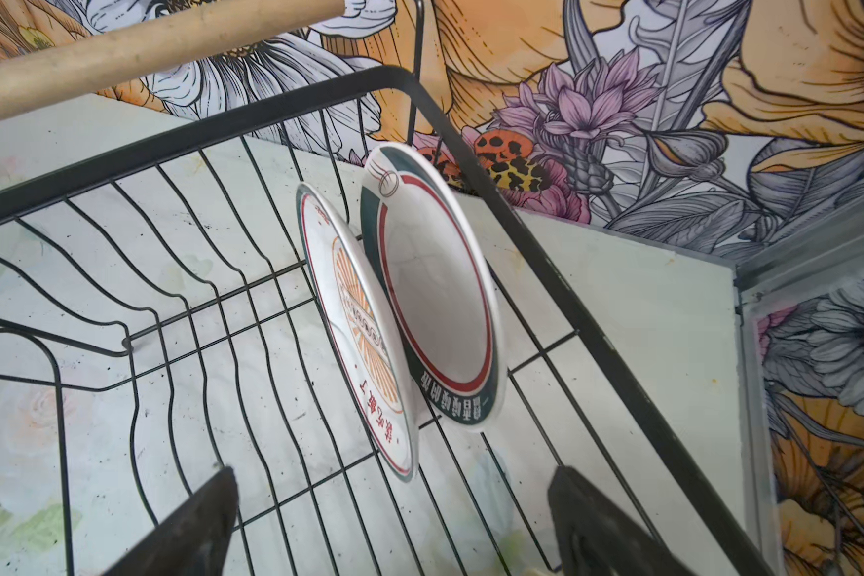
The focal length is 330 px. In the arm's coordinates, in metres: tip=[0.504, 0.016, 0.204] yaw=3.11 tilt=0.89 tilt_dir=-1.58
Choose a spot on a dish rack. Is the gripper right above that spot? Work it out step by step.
Dish rack: pixel (238, 311)
Where the gripper would land: (396, 471)
Gap right in the picture: about -0.152 m
Gap up in the picture: about 0.128 m
Picture right, in the arm's axes = (cos(yaw), sin(yaw)) = (cos(3.11), sin(3.11)) = (-1.000, 0.032)
Picture up, in the arm's axes = (-sin(yaw), cos(yaw)) = (-0.032, -1.000)
Move = gap right * picture right + gap up * picture up = -0.152 * (-1.000, 0.032) + 0.128 * (-0.032, -1.000) = (0.148, -0.133) m
Target = tip + move = (0.504, 0.016) + (0.148, -0.133) = (0.652, -0.117) m
Distance to move = sqrt(0.148^2 + (-0.133)^2) = 0.199 m
Lined up (within 0.02 m)? 0.199 >= 0.02, so no
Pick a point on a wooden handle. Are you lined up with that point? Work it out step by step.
Wooden handle: pixel (54, 73)
Where the gripper would land: (396, 471)
Gap right in the picture: about -0.155 m
Gap up in the picture: about 0.160 m
Picture right, in the arm's axes = (cos(yaw), sin(yaw)) = (cos(3.11), sin(3.11)) = (-1.000, 0.032)
Picture up, in the arm's axes = (-sin(yaw), cos(yaw)) = (-0.032, -1.000)
Move = gap right * picture right + gap up * picture up = -0.155 * (-1.000, 0.032) + 0.160 * (-0.032, -1.000) = (0.150, -0.165) m
Target = tip + move = (0.504, 0.016) + (0.150, -0.165) = (0.654, -0.149) m
Distance to move = sqrt(0.150^2 + (-0.165)^2) = 0.223 m
Lined up (within 0.02 m)? 0.223 >= 0.02, so no
